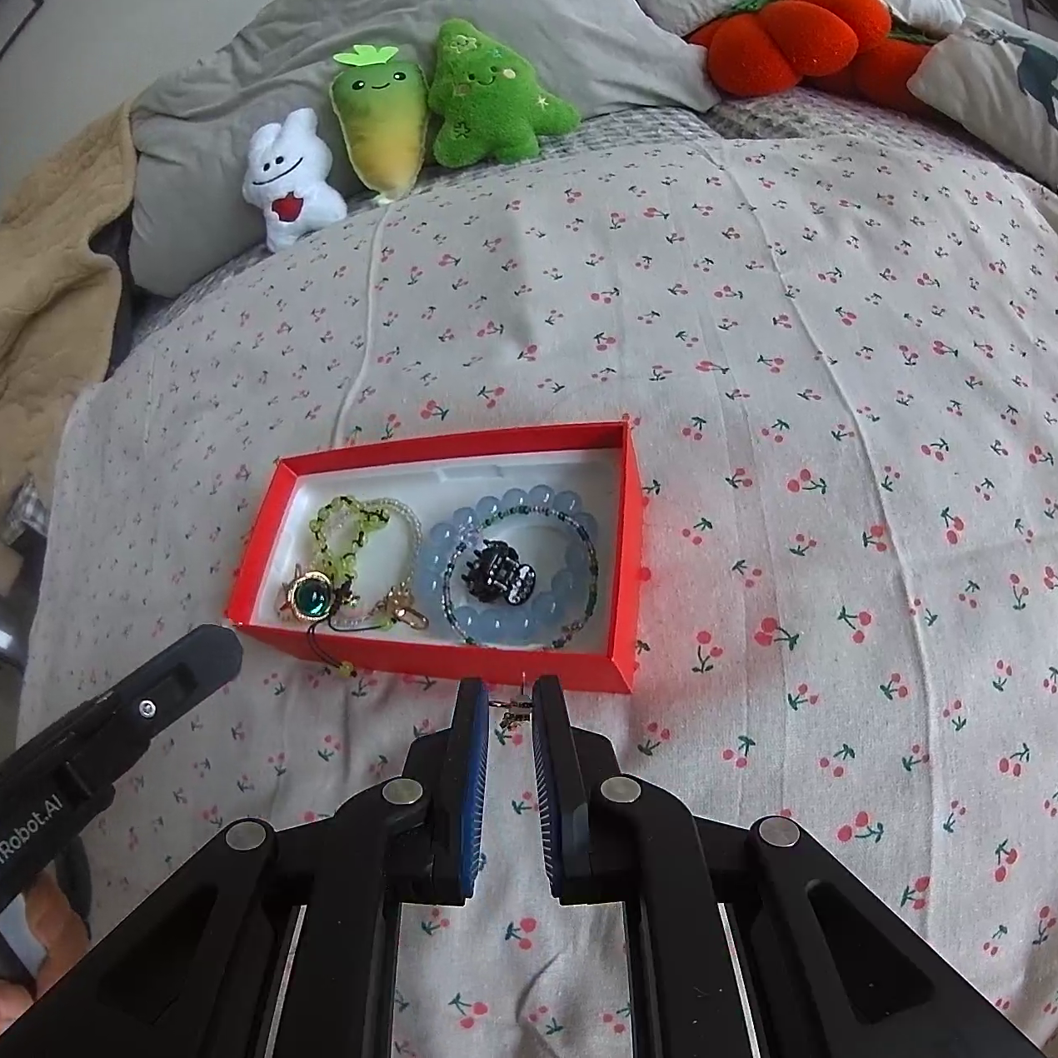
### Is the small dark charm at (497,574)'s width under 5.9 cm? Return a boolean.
true

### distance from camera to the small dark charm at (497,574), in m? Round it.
That's 0.19 m.

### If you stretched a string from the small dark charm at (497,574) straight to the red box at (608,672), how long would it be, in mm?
That's roughly 54 mm.

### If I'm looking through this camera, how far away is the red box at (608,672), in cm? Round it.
17 cm, roughly.

